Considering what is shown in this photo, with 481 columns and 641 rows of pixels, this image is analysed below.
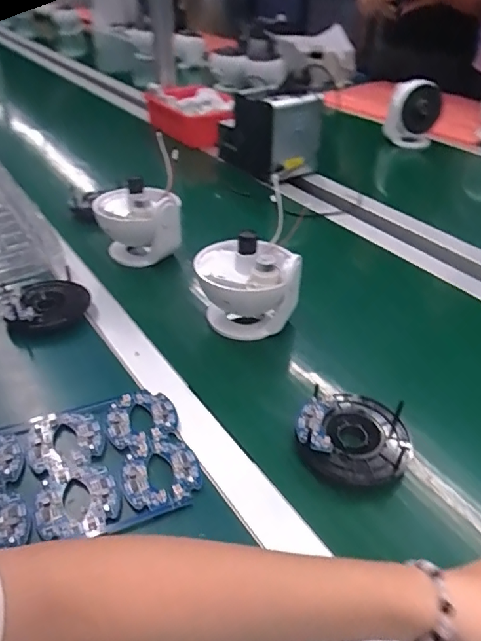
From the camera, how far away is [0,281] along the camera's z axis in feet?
2.088

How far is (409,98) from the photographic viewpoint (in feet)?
3.865

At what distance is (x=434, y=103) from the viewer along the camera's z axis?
1.173 metres

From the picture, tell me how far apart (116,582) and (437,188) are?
4.863 feet

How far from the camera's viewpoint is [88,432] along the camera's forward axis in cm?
45.2

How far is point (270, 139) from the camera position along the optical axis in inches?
38.86

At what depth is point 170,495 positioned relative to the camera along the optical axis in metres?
0.401

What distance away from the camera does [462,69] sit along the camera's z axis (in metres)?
1.802

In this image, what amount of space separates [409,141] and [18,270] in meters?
1.014

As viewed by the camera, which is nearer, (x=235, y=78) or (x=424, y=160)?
(x=424, y=160)

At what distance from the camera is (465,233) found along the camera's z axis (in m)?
1.696

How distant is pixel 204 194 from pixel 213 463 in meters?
0.580

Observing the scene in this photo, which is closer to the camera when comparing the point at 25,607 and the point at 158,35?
the point at 25,607

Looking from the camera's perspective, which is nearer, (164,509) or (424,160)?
(164,509)

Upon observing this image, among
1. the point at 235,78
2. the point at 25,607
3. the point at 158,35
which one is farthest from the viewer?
the point at 235,78

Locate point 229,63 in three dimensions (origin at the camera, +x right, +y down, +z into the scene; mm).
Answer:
(-41, -910, 1777)

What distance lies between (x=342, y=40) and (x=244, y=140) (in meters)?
1.314

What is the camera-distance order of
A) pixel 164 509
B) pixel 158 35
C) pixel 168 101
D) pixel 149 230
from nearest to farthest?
pixel 164 509 → pixel 149 230 → pixel 168 101 → pixel 158 35

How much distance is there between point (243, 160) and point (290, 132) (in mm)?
117

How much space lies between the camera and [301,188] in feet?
3.323

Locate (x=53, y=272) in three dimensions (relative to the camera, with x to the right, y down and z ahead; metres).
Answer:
(-0.246, -0.063, 0.653)

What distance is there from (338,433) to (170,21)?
1.293 meters

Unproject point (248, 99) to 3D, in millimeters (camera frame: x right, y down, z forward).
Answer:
(14, -421, 958)
